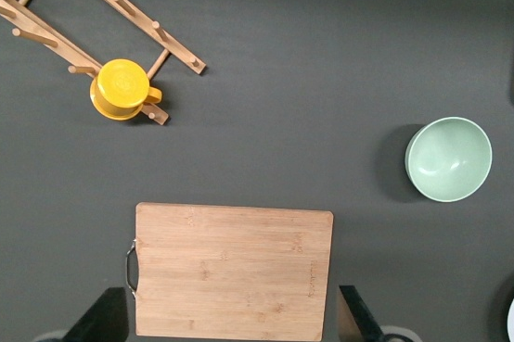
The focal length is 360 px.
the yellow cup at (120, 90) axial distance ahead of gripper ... 32.5 centimeters
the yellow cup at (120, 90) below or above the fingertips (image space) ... Above
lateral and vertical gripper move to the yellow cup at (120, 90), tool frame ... Left 17.1 centimeters and up 14.5 centimeters
